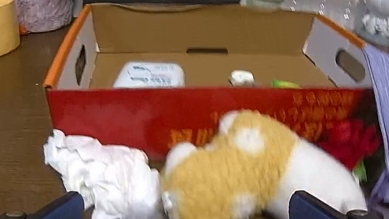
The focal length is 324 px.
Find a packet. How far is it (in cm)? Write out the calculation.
Location: (151, 76)
Opposite edges: (118, 74), (184, 74)
Apparent span = 184 - 118 = 66 px
True span ≈ 6.1 cm
Distance = focal length × true span / apparent span = 324 × 6.1 / 66 = 29.9 cm
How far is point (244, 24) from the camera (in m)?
0.431
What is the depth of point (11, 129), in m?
0.279
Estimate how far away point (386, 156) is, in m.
0.211
